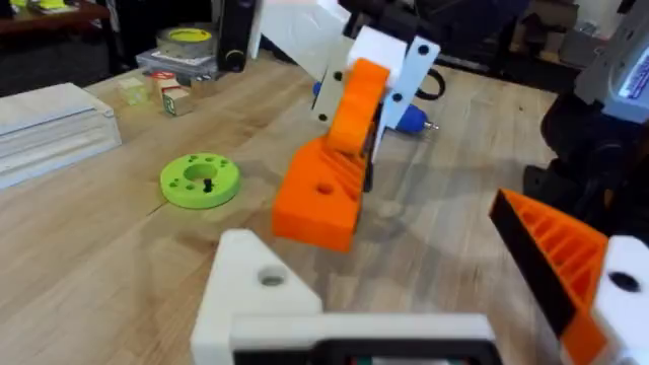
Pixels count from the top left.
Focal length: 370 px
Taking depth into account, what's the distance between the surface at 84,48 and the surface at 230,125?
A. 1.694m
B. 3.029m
B
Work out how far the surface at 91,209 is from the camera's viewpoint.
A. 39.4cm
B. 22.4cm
A
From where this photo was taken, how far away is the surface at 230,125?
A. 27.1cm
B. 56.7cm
B
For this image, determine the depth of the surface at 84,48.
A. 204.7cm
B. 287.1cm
B
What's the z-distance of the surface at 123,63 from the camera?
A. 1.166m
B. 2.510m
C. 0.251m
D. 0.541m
B
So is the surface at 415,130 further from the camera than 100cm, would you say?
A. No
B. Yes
A
